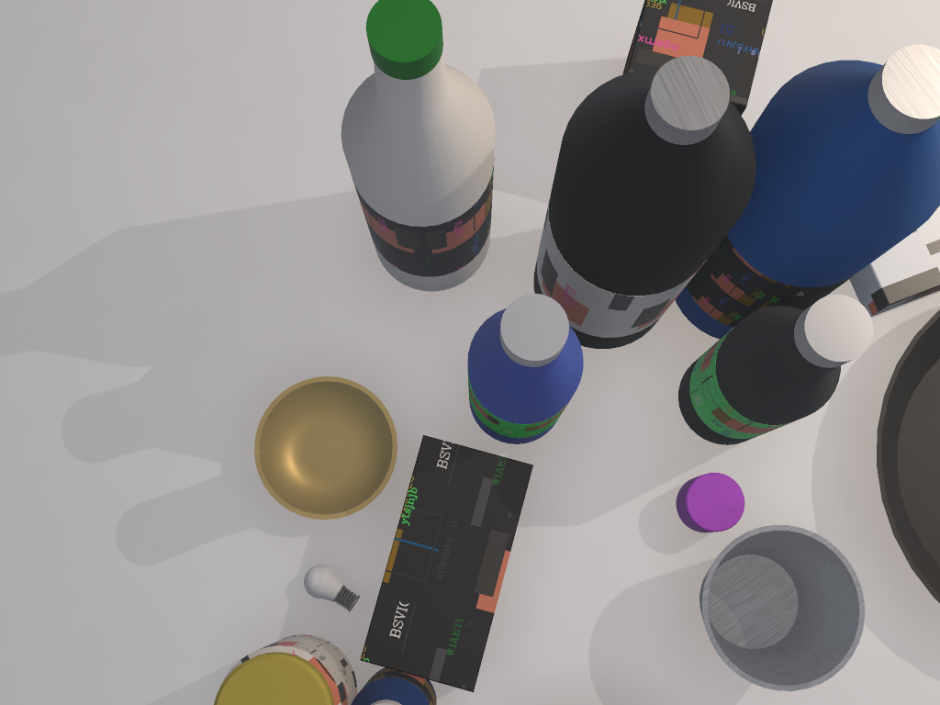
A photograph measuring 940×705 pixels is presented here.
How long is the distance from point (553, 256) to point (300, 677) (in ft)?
0.841

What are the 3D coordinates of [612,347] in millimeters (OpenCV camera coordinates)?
(91, -3, 732)

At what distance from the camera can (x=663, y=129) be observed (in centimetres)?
44.2

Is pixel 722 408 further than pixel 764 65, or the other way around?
pixel 764 65

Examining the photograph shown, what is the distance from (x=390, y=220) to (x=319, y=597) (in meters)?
0.243

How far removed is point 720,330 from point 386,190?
0.261 m

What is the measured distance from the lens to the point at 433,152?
53.0cm

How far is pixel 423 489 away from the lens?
64.6 cm

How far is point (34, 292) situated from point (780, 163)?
0.485 m

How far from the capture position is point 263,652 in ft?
2.015

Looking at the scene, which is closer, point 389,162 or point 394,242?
point 389,162

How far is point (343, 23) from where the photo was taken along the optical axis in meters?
0.774

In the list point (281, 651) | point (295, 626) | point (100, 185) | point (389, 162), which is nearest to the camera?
point (389, 162)

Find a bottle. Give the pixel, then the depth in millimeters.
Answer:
(773,369), 557 millimeters

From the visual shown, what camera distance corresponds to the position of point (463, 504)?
64.5 cm

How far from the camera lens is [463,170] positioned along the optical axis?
1.802ft

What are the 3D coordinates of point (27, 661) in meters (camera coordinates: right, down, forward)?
(-0.271, 0.189, 0.704)

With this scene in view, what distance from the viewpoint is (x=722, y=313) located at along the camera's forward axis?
67.9cm
